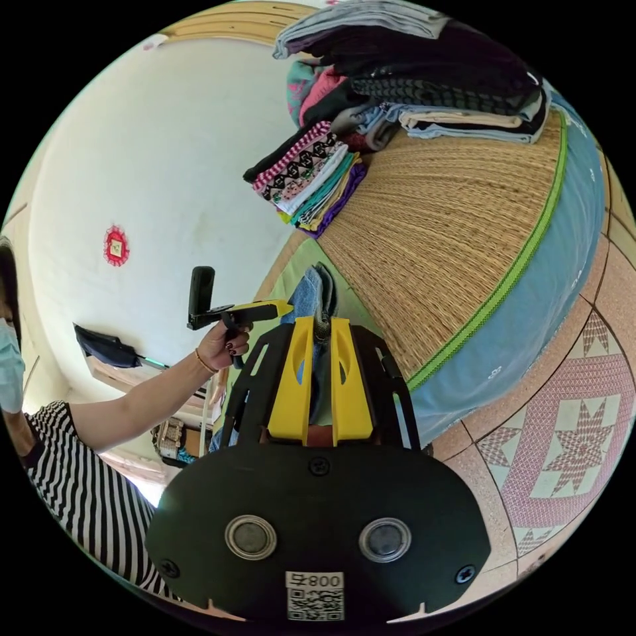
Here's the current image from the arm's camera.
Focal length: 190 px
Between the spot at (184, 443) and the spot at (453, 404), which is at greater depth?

The spot at (184, 443)

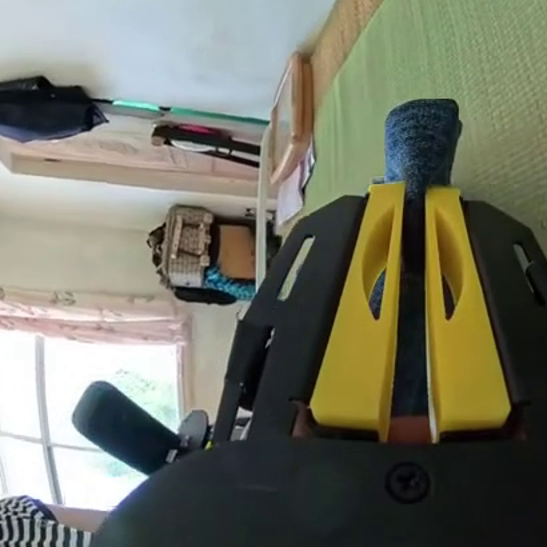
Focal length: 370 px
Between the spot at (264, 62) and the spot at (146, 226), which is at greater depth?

The spot at (146, 226)

